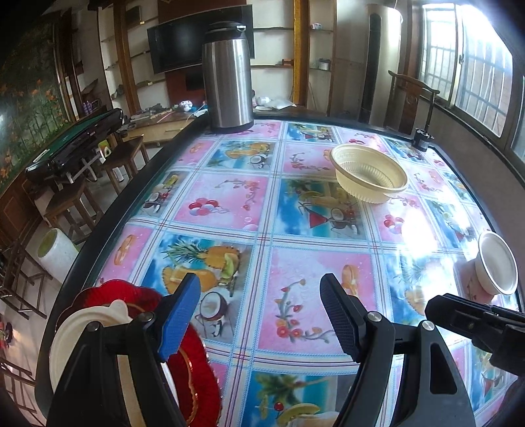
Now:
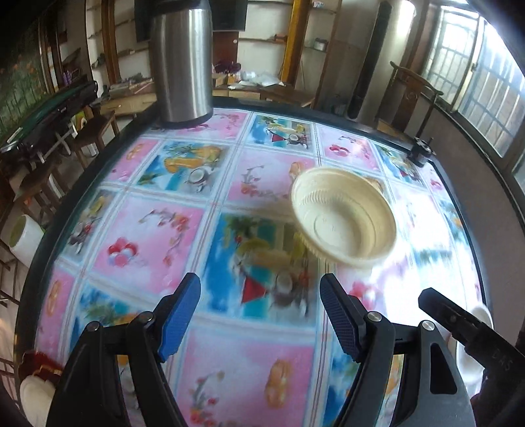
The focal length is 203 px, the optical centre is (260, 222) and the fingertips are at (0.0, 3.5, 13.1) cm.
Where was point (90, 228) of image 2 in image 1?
[167, 195]
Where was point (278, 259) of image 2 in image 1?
[329, 201]
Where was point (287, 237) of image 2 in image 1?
[332, 189]
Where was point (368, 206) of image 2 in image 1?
[385, 170]
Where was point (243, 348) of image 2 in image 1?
[318, 257]
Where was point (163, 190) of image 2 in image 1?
[231, 168]
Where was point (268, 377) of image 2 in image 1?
[341, 279]
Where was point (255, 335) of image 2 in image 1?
[324, 248]
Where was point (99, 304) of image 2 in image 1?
[181, 245]
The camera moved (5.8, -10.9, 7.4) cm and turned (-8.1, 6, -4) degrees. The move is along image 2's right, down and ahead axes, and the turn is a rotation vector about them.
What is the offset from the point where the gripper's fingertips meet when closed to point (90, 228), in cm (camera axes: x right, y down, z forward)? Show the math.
In image 1: (167, 195)
Lens distortion: too large to triangulate
Depth ≈ 21.3 cm
Right of the camera ≈ -24.2 cm
Down from the camera ≈ 0.9 cm
Offset = (right, down, depth) - fingertips = (-24.2, 0.9, 21.3) - (0.0, 3.5, 13.1) = (-24.2, -2.6, 8.2) cm
If I closed now, would that point be between the fingertips? no
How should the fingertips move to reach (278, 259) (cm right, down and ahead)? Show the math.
In image 1: (329, 201)
Lens distortion: small
Corrected for the turn = (329, 201) rotated by (8.1, -6, 4) degrees = (310, 177)
Shift in y = 177 - 259 = -82 px
Pixels from centre = 177 - 222 = -45 px
Depth = (focal length * move down - pixels from centre * move ahead) / shift = (203 * (-10.9) - (-45) * 7.4) / (-82) = (-2212.7 - (-333)) / (-82) = -1879.7 / (-82) = 22.9 cm
Right of the camera = (x - centre x) * depth / focal length = (278 - 260) * 22.9 / 203 = 2.0 cm
Down from the camera = (y - centre y) * depth / focal length = (259 - 222) * 22.9 / 203 = 4.2 cm
Offset = (right, down, depth) - fingertips = (2.0, 4.2, 22.9) - (0.0, 3.5, 13.1) = (2.0, 0.7, 9.8) cm
If I closed now, would that point be between the fingertips? no
